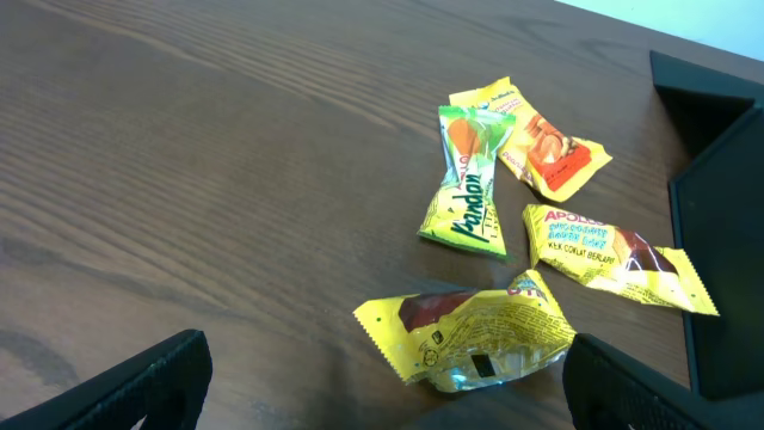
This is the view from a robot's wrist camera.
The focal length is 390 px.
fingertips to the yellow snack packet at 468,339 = 0.098 m
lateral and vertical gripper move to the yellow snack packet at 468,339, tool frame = right by 0.040 m / down by 0.060 m
